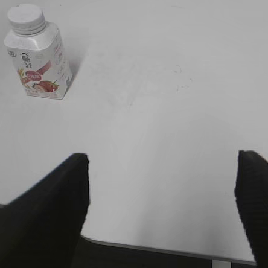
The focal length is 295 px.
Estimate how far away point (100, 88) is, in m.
0.452
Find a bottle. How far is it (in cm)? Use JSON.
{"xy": [38, 60], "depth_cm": 37.4}
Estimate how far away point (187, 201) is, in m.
0.353
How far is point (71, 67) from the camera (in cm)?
47.4
